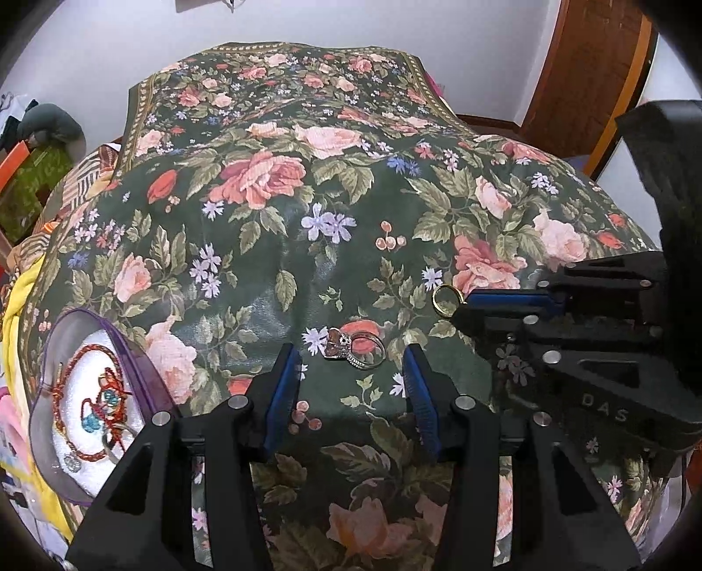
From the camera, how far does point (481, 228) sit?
16.9cm

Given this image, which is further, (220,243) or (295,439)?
(220,243)

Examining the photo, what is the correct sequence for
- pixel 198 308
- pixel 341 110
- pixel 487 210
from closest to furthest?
pixel 198 308 → pixel 487 210 → pixel 341 110

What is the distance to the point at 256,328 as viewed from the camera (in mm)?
127

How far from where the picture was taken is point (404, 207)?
0.160 metres

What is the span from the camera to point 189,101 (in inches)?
14.03

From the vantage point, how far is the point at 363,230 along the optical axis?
0.148 metres

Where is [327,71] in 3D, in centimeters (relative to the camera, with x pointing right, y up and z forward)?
(-5.3, 46.0, 45.5)

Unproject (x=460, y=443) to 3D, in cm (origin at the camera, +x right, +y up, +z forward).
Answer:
(3.0, -4.5, 6.2)

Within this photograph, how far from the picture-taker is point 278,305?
132mm

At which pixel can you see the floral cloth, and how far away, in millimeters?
(263, 246), 137 millimeters

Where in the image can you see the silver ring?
[357, 349]

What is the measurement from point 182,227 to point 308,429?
133mm

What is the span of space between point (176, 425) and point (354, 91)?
598 mm

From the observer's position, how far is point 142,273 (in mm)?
132

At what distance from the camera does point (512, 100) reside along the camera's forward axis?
1.477 meters

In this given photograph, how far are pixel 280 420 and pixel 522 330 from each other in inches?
4.09

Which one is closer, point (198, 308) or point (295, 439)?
point (295, 439)

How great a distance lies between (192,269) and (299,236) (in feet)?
0.216
